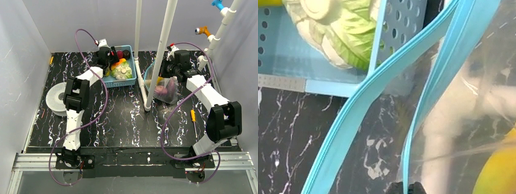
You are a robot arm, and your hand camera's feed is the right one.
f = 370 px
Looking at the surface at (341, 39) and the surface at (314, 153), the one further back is the surface at (314, 153).
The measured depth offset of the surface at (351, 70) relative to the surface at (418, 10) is 5.7 centimeters.
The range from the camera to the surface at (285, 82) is 32.0 centimeters.
